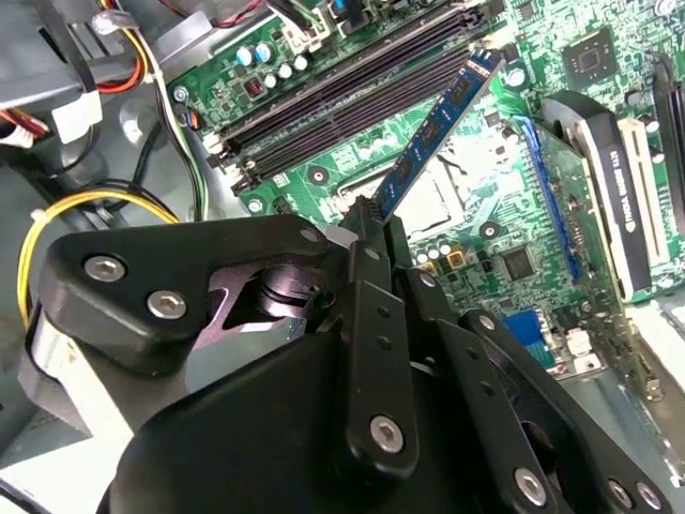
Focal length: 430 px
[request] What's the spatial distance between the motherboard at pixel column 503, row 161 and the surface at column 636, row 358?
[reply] 118 millimetres
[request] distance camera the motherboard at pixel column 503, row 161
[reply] 230 millimetres
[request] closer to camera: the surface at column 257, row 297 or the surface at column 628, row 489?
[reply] the surface at column 628, row 489
